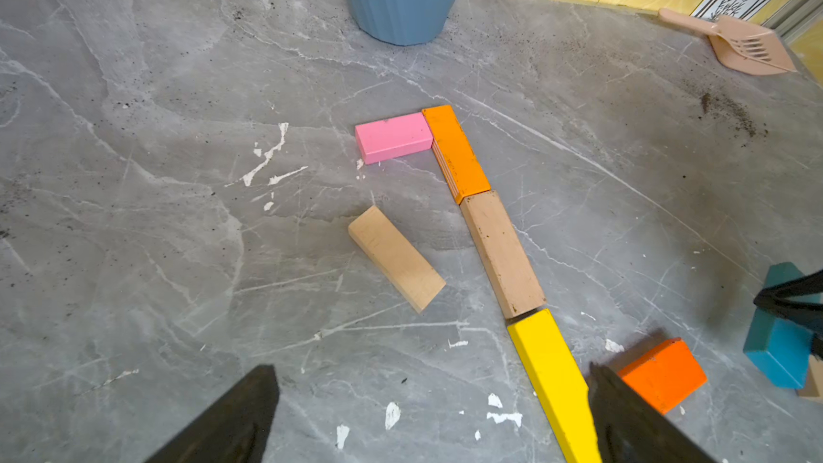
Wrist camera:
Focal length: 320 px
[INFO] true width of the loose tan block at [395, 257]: 2.6 cm
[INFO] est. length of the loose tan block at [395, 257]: 7.5 cm
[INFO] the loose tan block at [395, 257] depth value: 22.1 cm
